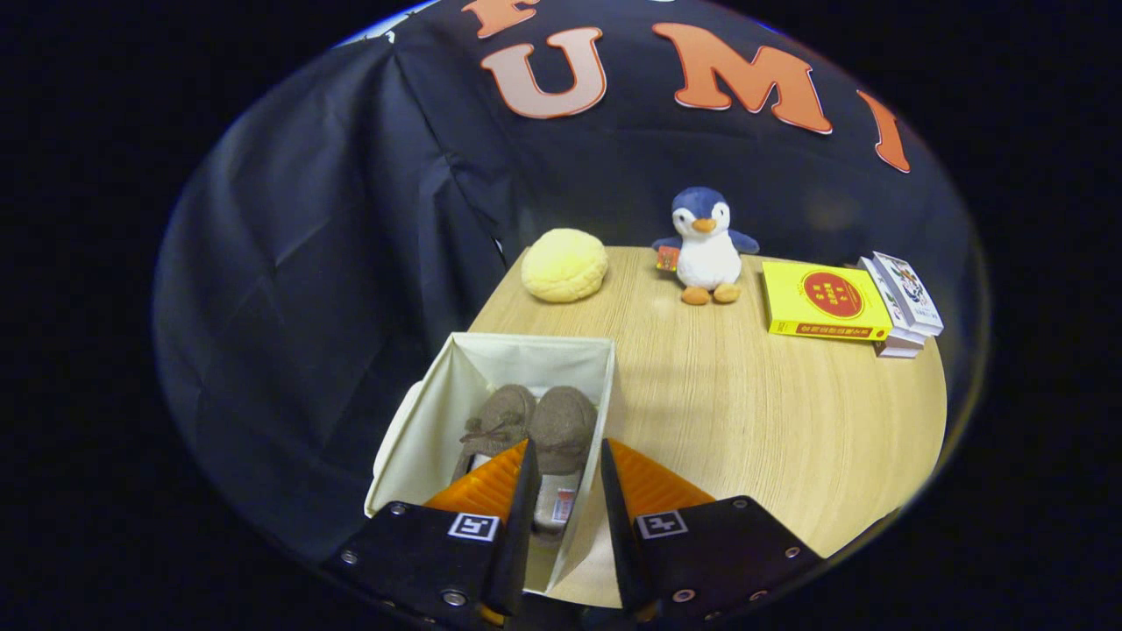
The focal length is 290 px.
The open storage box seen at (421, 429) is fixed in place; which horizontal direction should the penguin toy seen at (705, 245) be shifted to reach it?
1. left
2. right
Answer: 1.
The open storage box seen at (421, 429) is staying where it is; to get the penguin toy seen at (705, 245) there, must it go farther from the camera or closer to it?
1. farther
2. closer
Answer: 2.
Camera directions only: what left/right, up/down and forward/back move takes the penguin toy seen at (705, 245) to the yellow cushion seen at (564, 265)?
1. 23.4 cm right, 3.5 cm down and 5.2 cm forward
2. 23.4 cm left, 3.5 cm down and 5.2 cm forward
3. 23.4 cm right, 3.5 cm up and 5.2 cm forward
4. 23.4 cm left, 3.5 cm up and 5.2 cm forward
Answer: 2.
